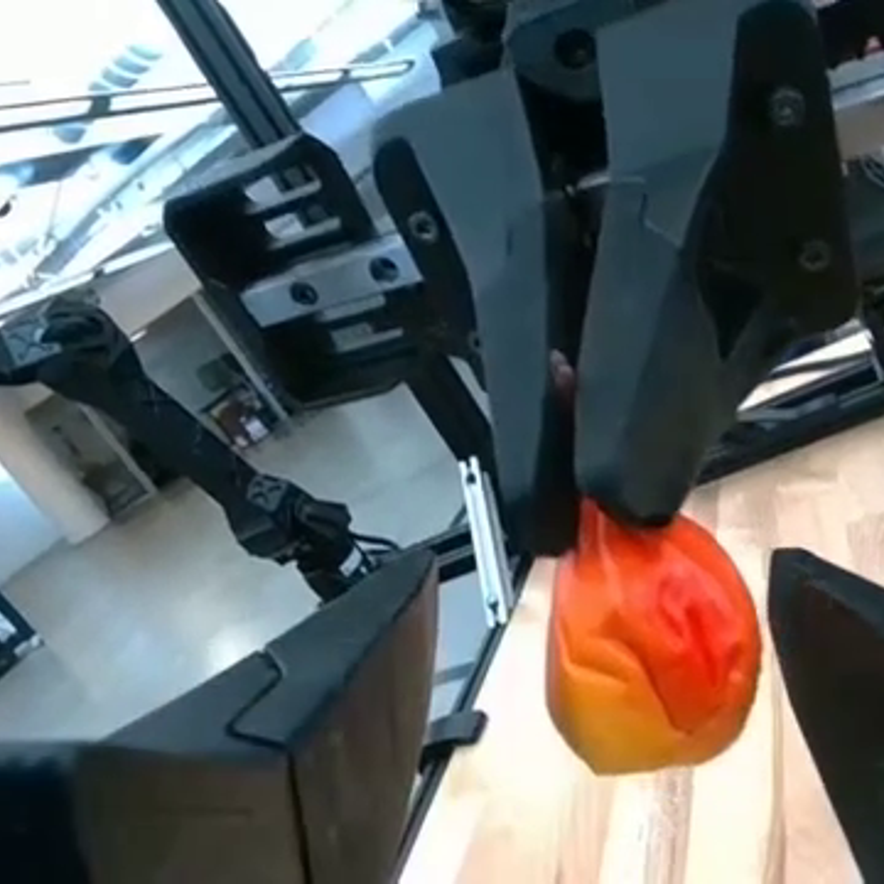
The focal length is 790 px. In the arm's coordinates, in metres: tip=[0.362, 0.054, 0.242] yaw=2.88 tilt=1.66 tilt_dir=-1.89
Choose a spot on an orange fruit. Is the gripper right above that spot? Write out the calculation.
Orange fruit: at (651, 632)
Where the gripper would land: (599, 580)
Gap right in the picture ≈ 0.005 m
Gap up in the picture ≈ -0.024 m
Picture right, in the arm's axes = (cos(yaw), sin(yaw)) = (cos(2.88), sin(2.88)) = (-0.966, 0.259)
Picture up, in the arm's axes = (-sin(yaw), cos(yaw)) = (-0.259, -0.966)
Move = gap right × picture right + gap up × picture up = 0.005 × (-0.966, 0.259) + (-0.024) × (-0.259, -0.966) = (0.001, 0.024) m
Goal = tip + move = (0.362, 0.054) + (0.001, 0.024) = (0.363, 0.078) m
Length of the move = √(0.001² + 0.024²) = 0.024 m
Lined up (within 0.02 m)? 0.024 ≥ 0.02, so no
